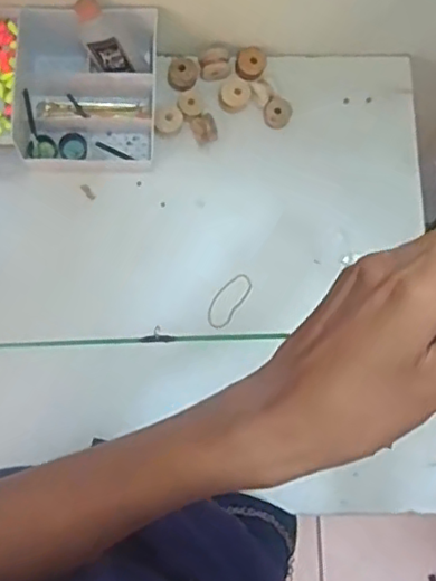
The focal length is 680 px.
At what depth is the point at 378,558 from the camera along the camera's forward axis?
4.761ft

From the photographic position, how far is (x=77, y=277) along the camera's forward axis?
2.403 ft

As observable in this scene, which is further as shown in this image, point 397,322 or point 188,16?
point 188,16

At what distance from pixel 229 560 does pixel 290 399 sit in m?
0.249

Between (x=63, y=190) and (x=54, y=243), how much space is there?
0.193 ft

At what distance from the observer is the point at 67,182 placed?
0.731m

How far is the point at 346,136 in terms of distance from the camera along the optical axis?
77.3 centimetres

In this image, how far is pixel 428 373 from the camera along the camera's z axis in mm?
312

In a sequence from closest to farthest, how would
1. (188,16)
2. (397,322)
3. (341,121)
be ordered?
1. (397,322)
2. (188,16)
3. (341,121)

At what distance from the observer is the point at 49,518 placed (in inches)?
13.71

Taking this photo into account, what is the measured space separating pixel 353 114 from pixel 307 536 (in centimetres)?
92.6

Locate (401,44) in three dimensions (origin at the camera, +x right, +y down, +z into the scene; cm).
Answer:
(20.6, -28.1, 77.9)

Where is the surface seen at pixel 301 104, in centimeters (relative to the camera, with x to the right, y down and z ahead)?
(9.3, -21.1, 76.8)

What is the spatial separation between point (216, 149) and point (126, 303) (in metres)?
0.197

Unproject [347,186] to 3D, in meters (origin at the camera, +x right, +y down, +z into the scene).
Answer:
(0.141, -0.118, 0.770)

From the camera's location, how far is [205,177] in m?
0.749

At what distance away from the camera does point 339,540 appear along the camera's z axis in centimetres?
148.3

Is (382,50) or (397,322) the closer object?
(397,322)

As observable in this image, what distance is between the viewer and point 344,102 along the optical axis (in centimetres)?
77.8

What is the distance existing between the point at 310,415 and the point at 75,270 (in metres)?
0.469

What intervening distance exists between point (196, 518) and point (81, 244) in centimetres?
32.8

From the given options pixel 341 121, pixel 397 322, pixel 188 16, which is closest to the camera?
pixel 397 322
